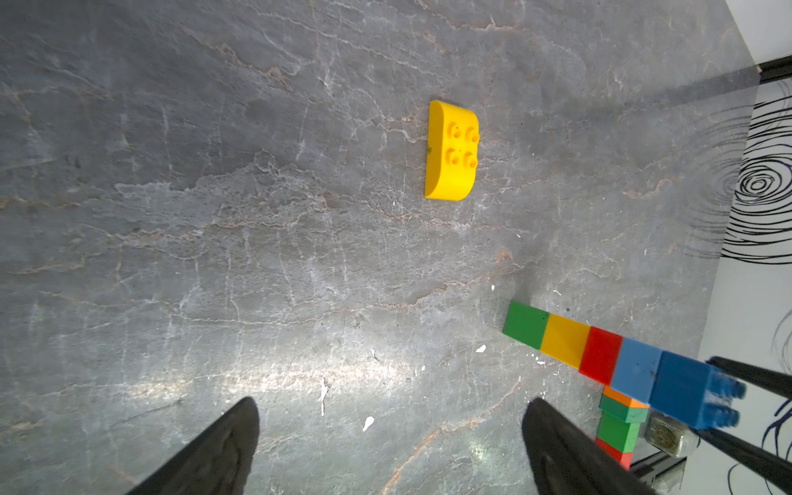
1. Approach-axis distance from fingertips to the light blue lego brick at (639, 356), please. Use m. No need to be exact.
It's 0.06 m.
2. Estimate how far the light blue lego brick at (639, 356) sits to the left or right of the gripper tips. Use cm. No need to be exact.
Should be 15 cm right.
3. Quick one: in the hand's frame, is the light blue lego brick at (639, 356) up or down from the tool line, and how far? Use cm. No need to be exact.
The gripper should go 4 cm down.
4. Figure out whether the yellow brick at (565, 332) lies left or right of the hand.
Looks like right.
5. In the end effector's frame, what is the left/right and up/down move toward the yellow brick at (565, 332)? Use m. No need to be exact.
Go 0.14 m right and 0.06 m down.
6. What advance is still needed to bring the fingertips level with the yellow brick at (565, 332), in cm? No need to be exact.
10 cm.
